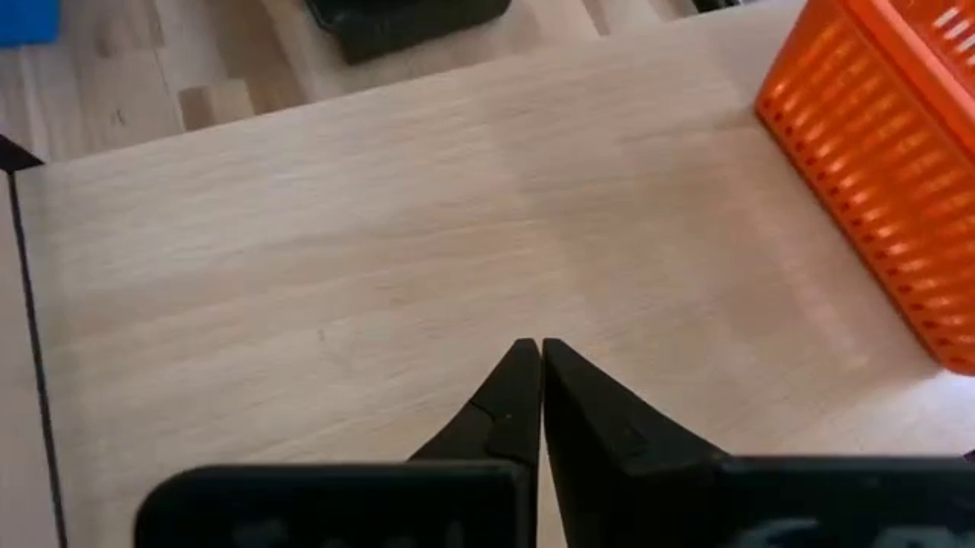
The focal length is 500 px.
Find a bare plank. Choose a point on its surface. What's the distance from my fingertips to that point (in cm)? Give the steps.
Where the fingertips would meet: at (547, 358), depth ≈ 10.9 cm
Bare plank: at (381, 261), depth ≈ 16.5 cm
Ahead = object depth − fingertip depth = 16.5 − 10.9 = 5.6 cm
Right of the fingertips ≈ -5.0 cm
Down from the fingertips ≈ -2.3 cm
Straight-line distance = √(ahead² + right² + down²) = √(5.6² + (-5.0)² + (-2.3)²) = 7.9 cm
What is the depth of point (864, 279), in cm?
18.7
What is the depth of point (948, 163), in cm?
14.7
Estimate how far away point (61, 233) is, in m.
0.15
